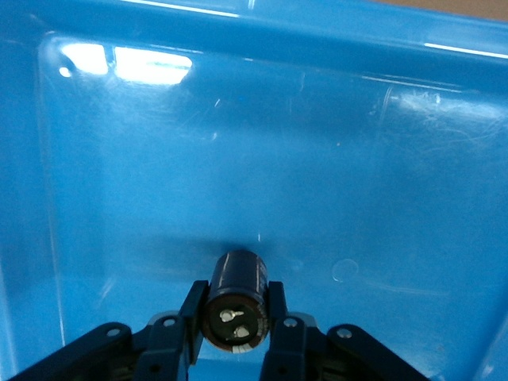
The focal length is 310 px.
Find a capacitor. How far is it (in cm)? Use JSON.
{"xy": [236, 295], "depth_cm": 12.4}
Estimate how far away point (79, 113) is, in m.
0.151
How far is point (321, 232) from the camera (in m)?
0.176
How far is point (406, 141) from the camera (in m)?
0.159
